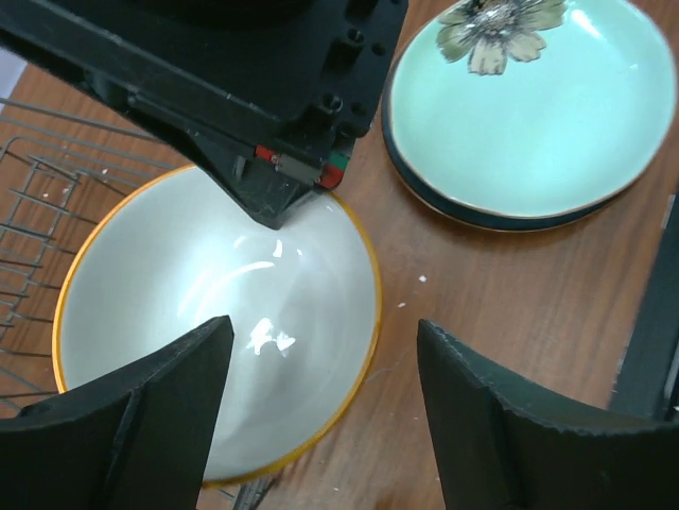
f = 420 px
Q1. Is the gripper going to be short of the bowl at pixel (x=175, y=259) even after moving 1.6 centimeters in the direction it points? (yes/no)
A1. Yes.

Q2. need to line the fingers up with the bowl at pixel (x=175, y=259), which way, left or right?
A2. Left.

